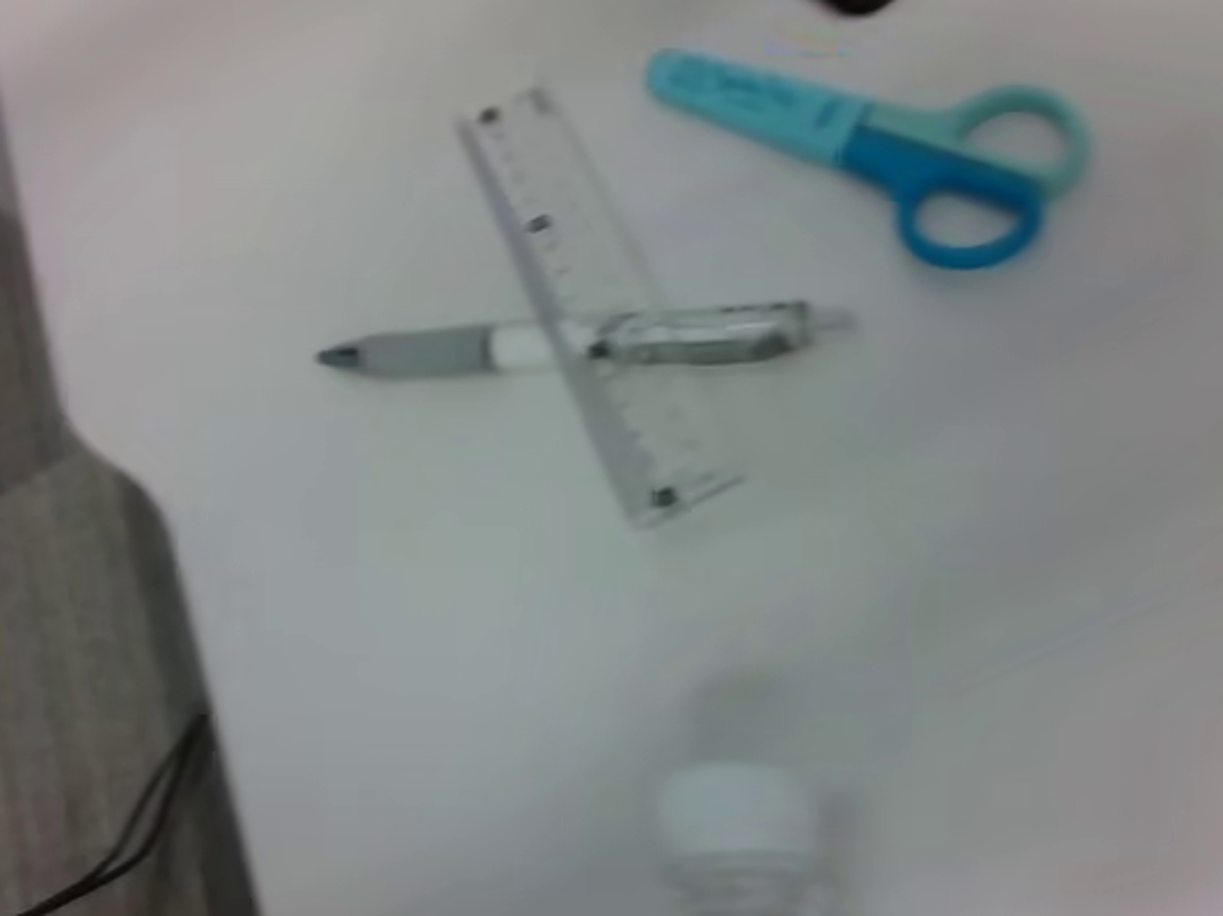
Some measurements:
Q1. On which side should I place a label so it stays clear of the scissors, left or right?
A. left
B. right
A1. A

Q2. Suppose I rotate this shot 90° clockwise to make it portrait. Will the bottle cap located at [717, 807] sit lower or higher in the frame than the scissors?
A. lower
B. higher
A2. B

